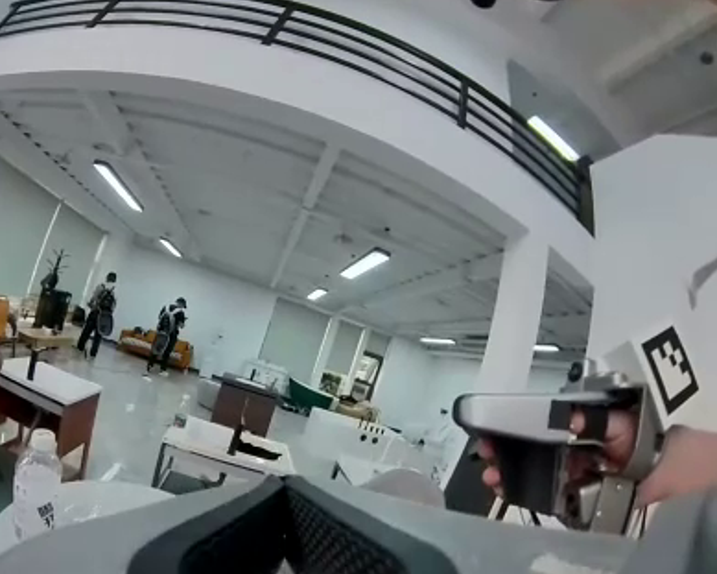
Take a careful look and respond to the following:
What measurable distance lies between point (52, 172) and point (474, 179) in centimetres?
499.5

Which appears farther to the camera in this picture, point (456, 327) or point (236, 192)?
point (456, 327)

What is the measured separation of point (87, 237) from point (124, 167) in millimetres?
2205

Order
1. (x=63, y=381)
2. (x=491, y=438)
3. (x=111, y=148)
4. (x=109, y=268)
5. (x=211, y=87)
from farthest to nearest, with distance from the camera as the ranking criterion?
(x=109, y=268), (x=111, y=148), (x=211, y=87), (x=63, y=381), (x=491, y=438)

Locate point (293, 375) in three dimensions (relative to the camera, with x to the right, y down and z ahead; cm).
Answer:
(-114.0, 160.1, 478.7)

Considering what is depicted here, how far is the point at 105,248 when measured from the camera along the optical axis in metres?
3.709

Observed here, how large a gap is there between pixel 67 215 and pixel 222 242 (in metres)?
2.652

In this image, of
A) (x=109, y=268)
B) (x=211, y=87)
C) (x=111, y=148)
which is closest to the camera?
(x=211, y=87)

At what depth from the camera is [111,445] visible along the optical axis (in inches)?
61.52

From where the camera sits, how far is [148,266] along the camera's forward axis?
4.043m

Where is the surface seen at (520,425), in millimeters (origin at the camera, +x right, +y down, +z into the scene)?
(101, 77, 151)

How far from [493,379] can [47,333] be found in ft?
17.782

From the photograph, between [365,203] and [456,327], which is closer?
[365,203]

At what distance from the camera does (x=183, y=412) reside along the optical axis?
3.603 ft

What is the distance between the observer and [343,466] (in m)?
1.612

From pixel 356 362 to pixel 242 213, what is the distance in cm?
328.5

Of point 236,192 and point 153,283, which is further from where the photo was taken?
point 153,283

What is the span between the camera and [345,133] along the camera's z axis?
5.444 ft

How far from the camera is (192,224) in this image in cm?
412.3

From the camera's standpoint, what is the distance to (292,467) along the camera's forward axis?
1.292 meters

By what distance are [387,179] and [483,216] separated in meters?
0.807

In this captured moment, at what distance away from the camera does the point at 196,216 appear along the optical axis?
3.861 metres

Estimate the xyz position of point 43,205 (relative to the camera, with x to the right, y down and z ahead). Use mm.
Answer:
(-4378, -1488, 2471)
